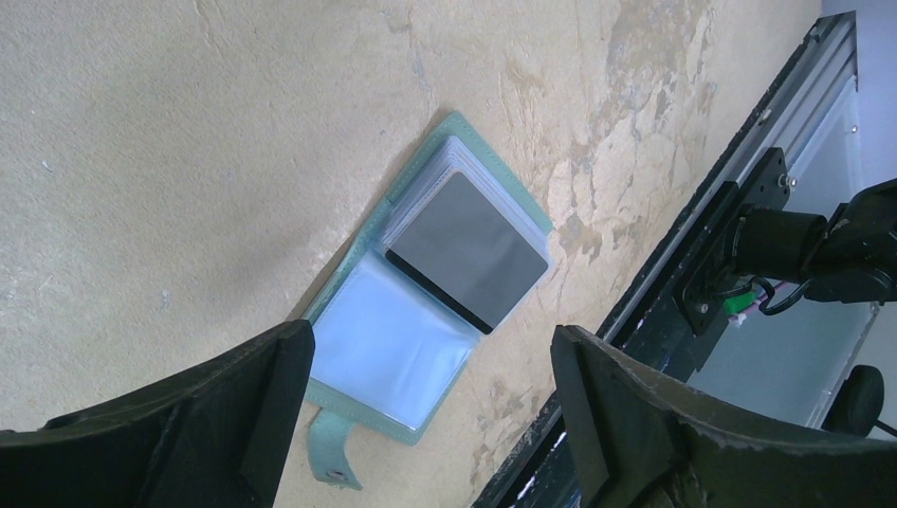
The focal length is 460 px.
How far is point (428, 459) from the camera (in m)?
0.28
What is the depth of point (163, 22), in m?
0.16
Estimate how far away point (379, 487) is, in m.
0.26
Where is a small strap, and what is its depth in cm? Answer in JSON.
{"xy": [331, 428], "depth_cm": 23.1}
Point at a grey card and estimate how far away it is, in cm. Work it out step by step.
Location: (459, 249)
Endpoints: (435, 294), (504, 217)
Span in pixels = sqrt((504 - 435)^2 + (294 - 217)^2) = 103 px
Real span ≈ 5.3 cm
Distance = focal length * real span / span in pixels = 460 * 5.3 / 103 = 23.7 cm
